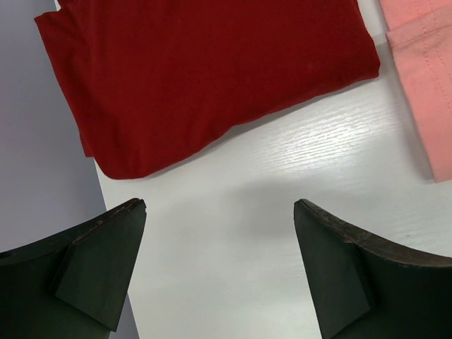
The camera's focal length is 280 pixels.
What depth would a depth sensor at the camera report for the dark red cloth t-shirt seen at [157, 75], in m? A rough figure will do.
0.24
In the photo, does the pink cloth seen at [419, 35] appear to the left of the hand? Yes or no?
No.
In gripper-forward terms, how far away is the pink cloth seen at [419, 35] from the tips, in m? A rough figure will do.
0.08
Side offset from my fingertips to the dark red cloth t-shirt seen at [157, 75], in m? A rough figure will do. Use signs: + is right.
-0.05
